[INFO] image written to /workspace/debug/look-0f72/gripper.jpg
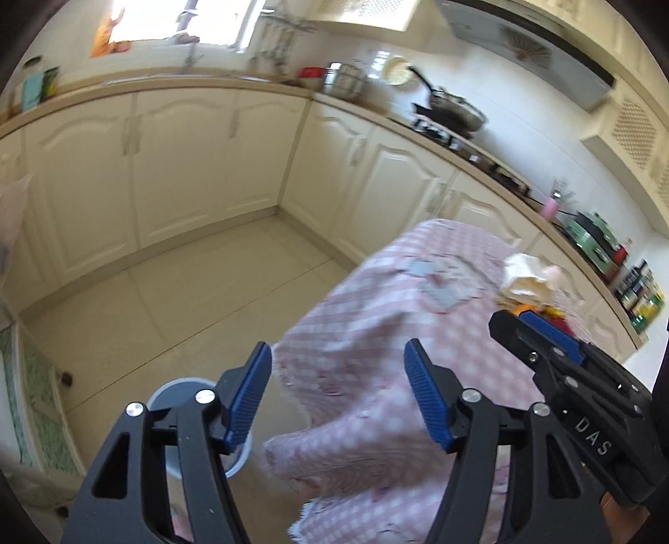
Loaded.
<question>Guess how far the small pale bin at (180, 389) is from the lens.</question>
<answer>Estimated at 476 mm.</answer>
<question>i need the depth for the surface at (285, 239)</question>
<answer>Estimated at 1406 mm.</answer>
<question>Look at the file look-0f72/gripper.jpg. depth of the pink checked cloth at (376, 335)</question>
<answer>Depth: 260 mm.</answer>
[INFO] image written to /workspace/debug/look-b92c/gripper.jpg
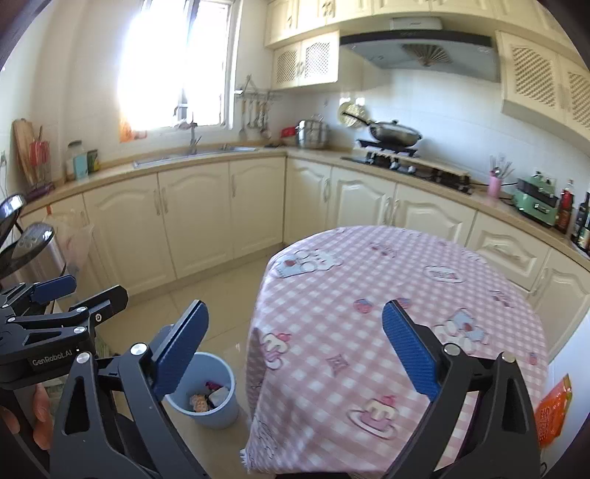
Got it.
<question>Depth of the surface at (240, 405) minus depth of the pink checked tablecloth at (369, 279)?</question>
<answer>Around 344 mm, I think.</answer>
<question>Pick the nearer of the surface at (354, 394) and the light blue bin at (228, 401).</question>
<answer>The surface at (354, 394).</answer>
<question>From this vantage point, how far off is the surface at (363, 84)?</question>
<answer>Roughly 1422 mm.</answer>
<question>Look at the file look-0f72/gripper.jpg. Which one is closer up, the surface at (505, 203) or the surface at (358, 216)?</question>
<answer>the surface at (505, 203)</answer>
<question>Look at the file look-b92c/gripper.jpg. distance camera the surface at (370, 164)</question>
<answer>Close to 1105 mm.</answer>
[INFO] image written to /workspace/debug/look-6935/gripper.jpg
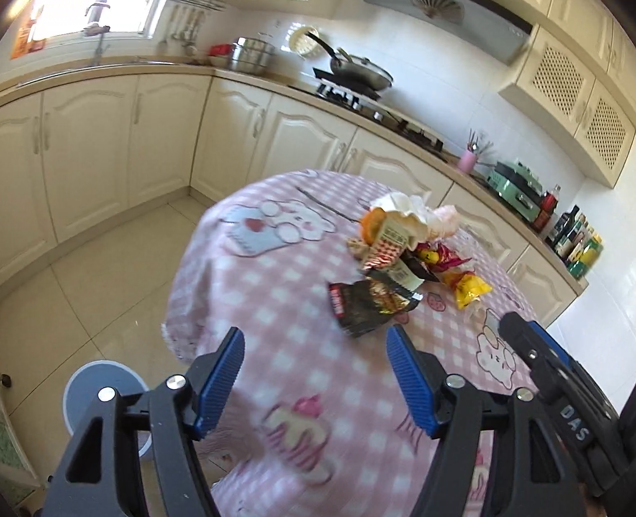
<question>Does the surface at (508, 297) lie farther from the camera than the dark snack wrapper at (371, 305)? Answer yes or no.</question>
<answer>yes</answer>
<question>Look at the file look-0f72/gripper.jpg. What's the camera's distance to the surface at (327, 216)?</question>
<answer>Depth: 1313 mm.</answer>
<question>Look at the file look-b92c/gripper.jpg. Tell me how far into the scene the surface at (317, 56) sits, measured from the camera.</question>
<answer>1295 mm from the camera.</answer>
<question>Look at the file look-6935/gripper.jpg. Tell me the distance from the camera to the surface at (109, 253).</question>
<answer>About 889 mm.</answer>
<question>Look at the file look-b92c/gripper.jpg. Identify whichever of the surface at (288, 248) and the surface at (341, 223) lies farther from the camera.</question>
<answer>The surface at (341, 223), it's more distant.</answer>
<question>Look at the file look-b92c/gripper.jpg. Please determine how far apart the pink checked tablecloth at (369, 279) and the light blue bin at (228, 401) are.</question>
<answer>approx 543 mm</answer>
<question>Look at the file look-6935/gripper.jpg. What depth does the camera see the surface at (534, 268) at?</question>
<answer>The surface at (534, 268) sits about 780 mm away.</answer>
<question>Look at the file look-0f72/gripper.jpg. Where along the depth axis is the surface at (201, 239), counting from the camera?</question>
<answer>I'd say 1174 mm.</answer>
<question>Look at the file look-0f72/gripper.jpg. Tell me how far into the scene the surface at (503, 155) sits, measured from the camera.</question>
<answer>I'd say 1100 mm.</answer>
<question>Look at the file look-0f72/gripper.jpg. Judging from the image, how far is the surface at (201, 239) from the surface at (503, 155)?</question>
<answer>1699 mm or so.</answer>
